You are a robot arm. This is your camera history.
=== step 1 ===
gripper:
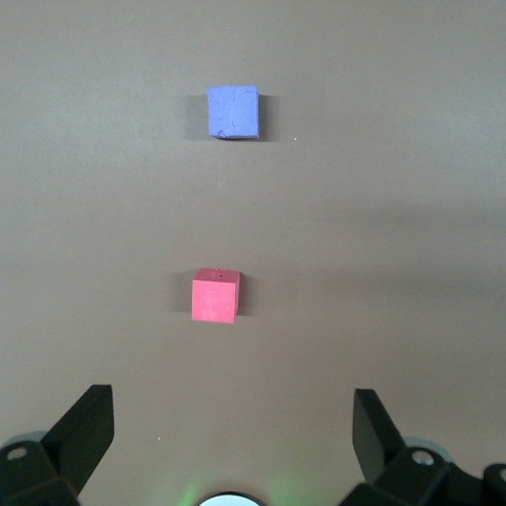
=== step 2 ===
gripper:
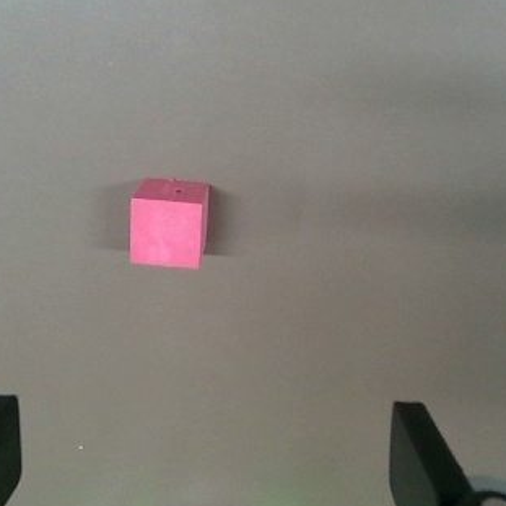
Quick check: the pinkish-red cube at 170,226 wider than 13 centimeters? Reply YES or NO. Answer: NO.
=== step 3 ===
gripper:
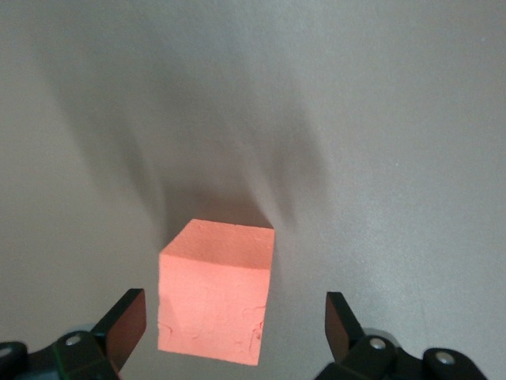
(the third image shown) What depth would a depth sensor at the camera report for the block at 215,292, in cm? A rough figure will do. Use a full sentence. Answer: Looking through the camera, the block at 215,292 is about 16 centimeters away.
